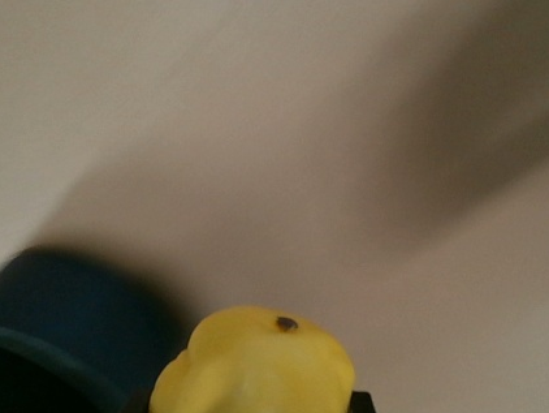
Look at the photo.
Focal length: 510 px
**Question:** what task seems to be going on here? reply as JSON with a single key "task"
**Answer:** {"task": "picking up or moving a yellow object near a dark round container"}

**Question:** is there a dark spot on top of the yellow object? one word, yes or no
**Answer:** yes

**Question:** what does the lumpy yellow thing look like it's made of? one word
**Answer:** plastic

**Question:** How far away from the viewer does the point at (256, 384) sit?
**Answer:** around 12.5 centimetres

